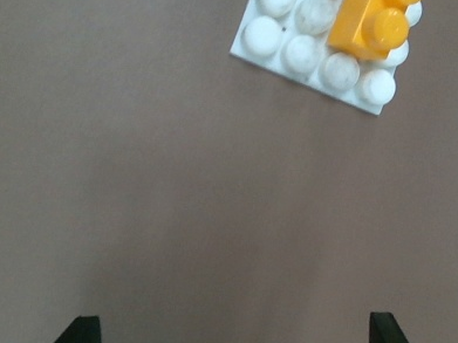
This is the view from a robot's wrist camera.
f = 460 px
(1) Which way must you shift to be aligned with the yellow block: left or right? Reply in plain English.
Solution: From the hand's current position, the yellow block is to the right.
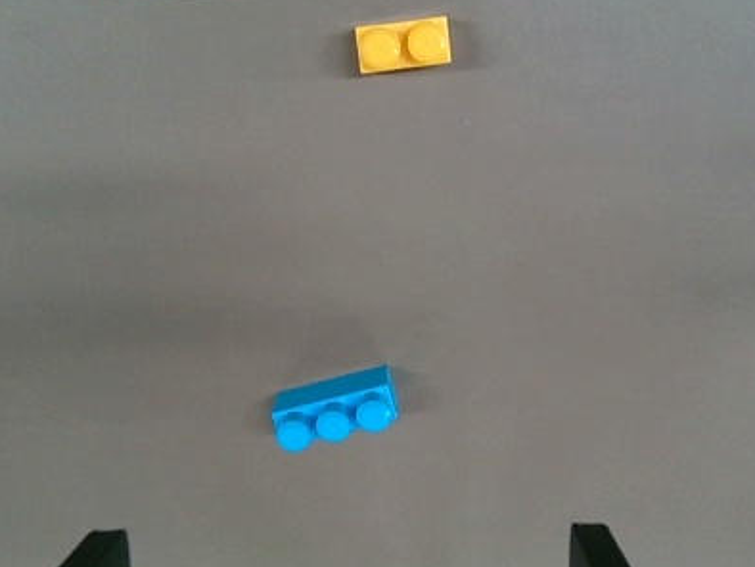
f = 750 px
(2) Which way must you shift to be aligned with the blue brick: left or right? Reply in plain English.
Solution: From the hand's current position, the blue brick is to the left.
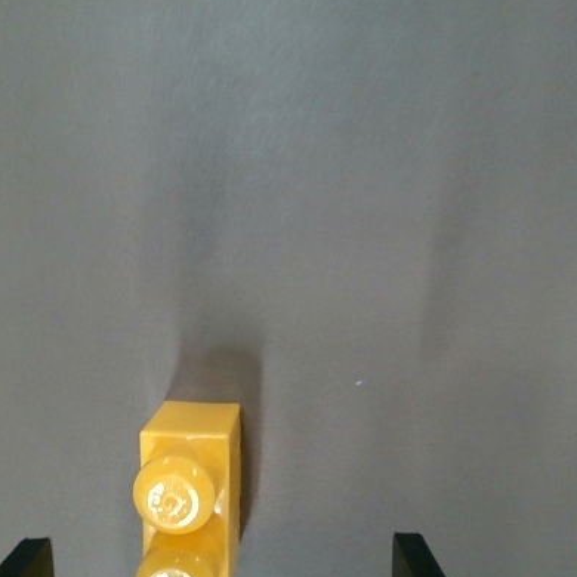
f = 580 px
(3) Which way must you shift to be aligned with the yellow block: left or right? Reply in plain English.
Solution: From the hand's current position, the yellow block is to the left.
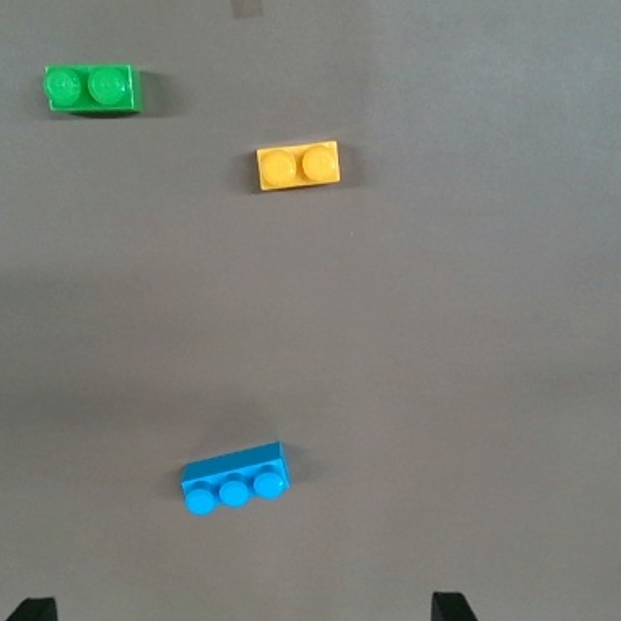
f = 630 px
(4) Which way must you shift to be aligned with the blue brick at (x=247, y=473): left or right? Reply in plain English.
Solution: From the hand's current position, the blue brick at (x=247, y=473) is to the left.
